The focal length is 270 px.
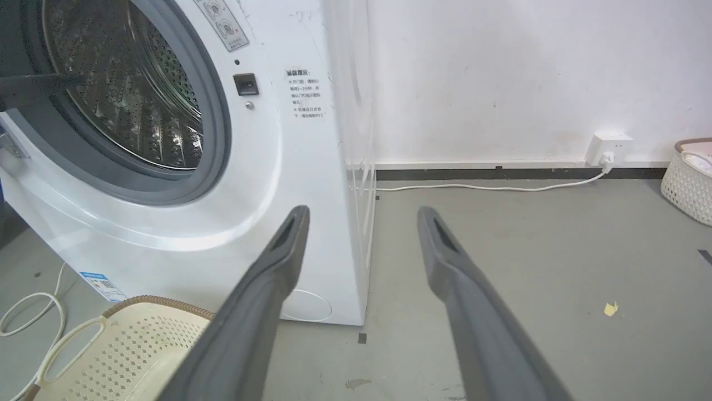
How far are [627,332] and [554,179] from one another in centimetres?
49.4

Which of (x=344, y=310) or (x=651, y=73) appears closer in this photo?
(x=344, y=310)

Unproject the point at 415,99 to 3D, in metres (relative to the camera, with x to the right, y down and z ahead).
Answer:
(0.177, -0.281, 0.773)

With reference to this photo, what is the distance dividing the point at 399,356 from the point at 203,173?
46.5 cm

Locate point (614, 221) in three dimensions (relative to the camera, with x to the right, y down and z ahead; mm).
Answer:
(709, 63, 707)

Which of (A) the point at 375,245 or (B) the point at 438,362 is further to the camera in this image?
(A) the point at 375,245

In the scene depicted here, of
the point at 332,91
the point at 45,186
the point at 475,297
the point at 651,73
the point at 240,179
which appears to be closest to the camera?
the point at 475,297

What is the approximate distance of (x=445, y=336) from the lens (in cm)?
53.4

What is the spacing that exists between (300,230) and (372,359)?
51.1 cm

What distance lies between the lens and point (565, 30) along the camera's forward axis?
0.627 m

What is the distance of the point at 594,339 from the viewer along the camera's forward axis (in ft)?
1.625

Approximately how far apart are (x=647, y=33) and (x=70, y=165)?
4.002 feet

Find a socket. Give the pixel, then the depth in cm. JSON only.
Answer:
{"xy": [609, 146], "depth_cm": 76.6}

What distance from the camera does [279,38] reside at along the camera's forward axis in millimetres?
237

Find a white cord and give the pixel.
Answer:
(484, 187)

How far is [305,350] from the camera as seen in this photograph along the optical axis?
0.537 meters

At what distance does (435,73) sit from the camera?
28.47 inches

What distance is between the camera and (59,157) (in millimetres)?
386

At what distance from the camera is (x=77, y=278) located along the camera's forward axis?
731mm
